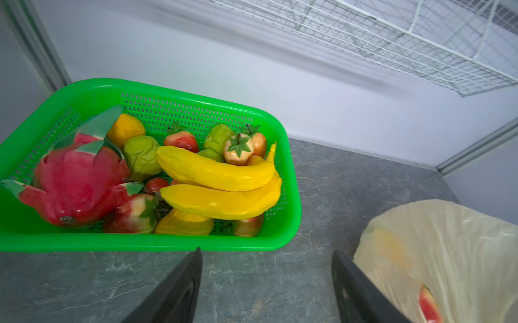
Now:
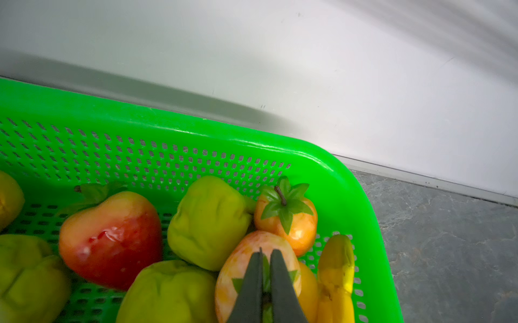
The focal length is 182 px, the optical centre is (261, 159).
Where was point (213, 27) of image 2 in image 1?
[218, 69]
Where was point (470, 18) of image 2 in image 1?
[314, 60]
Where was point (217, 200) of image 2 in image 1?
[223, 128]
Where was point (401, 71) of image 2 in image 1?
[299, 82]
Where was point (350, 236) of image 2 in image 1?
[276, 142]
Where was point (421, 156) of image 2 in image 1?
[336, 130]
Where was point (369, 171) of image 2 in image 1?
[307, 141]
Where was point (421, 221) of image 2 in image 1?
[339, 165]
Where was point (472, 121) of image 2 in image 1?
[347, 105]
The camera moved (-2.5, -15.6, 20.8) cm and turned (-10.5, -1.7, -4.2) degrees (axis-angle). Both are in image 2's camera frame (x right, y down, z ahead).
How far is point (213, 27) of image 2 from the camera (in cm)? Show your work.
Same point in image 1: (218, 69)
Lens distortion: small, but non-square pixels can throw off triangulation
Depth ~ 15.8 cm
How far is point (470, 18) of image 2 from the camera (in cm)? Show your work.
Same point in image 1: (314, 60)
Lens distortion: small, but non-square pixels can throw off triangulation
Depth ~ 14.7 cm
